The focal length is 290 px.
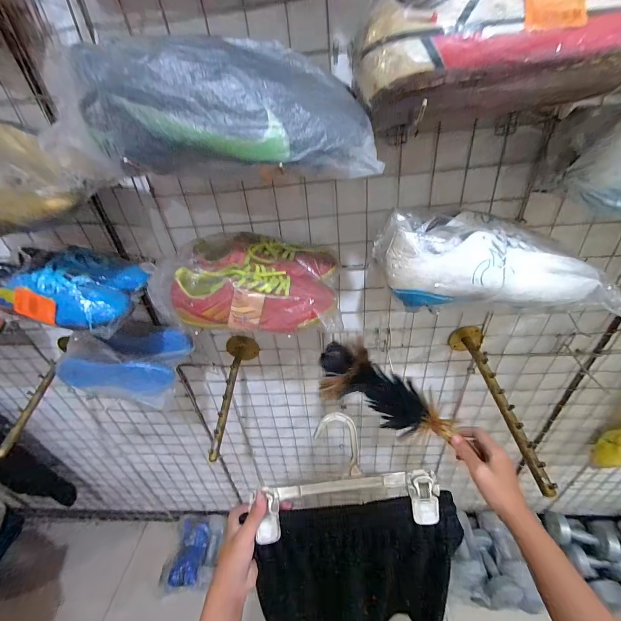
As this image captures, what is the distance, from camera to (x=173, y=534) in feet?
3.97

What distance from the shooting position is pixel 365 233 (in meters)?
0.50

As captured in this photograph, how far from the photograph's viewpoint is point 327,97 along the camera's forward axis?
10.92 inches

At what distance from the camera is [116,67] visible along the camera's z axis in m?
0.25

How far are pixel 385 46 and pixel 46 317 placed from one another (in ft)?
1.70

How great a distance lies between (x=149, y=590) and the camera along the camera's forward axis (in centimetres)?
112.0

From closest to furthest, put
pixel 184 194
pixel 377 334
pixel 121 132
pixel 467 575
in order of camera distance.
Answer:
pixel 121 132
pixel 184 194
pixel 377 334
pixel 467 575

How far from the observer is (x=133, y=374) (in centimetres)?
51.9

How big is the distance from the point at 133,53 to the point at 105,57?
0.02 meters

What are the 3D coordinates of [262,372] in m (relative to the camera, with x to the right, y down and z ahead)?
(-0.121, 0.154, 0.732)

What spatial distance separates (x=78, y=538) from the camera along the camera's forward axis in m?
1.20

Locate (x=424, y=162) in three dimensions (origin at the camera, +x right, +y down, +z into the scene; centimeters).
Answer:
(17.1, -22.3, 44.0)

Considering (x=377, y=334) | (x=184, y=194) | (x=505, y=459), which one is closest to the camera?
(x=505, y=459)

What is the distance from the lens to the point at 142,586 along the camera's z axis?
3.712 ft

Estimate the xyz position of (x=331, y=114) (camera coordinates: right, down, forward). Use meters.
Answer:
(0.019, -0.183, 0.274)

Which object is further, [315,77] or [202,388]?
[202,388]

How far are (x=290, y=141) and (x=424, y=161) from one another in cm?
26.5

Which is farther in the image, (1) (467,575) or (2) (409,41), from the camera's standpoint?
(1) (467,575)

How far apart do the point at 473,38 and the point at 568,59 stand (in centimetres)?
7.1

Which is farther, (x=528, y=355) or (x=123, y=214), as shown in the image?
(x=528, y=355)

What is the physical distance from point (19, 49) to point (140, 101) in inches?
11.83

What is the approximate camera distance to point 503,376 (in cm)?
67.7

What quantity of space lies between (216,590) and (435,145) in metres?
0.64
